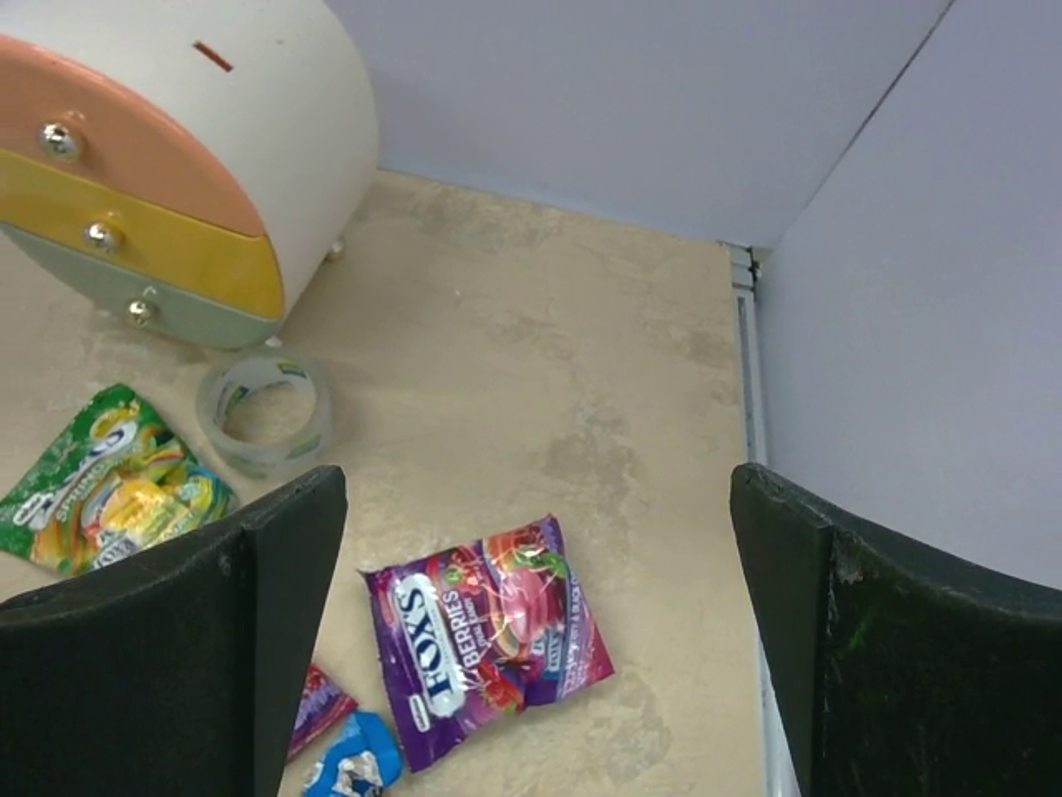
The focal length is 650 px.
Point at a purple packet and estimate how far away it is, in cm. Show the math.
Position in the image: (488, 635)
Endpoints: (384, 675), (587, 607)
Span in pixels = √((587 − 384)² + (675 − 607)²) = 214 px
Physical span ≈ 14.5 cm
Distance from the camera = focal length × physical span ÷ span in pixels = 650 × 14.5 ÷ 214 = 44.0 cm
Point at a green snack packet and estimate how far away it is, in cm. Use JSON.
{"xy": [120, 485], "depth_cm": 43.3}
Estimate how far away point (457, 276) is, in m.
0.639
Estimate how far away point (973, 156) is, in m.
0.455
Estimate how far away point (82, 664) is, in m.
0.065
